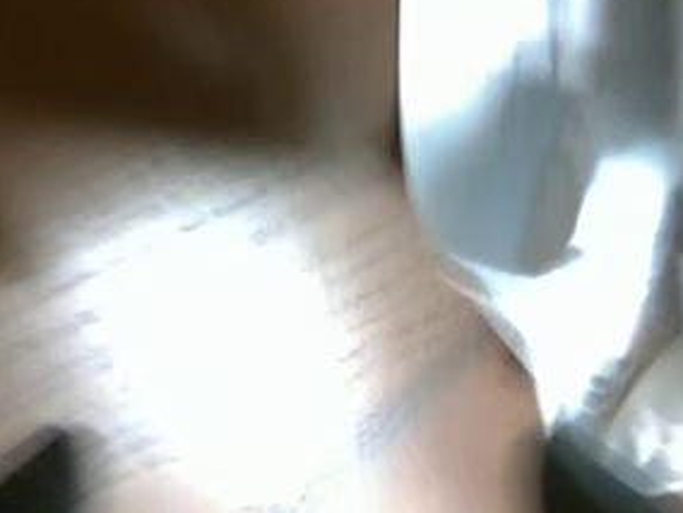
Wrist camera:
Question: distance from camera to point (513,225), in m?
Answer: 0.155 m

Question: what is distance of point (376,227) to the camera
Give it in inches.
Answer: 5.7 in

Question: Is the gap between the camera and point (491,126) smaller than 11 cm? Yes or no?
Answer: no

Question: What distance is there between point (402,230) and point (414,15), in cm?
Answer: 3.9 cm

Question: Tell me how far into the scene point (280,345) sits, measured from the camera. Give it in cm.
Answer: 14.5 cm

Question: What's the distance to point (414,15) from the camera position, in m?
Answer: 0.130 m

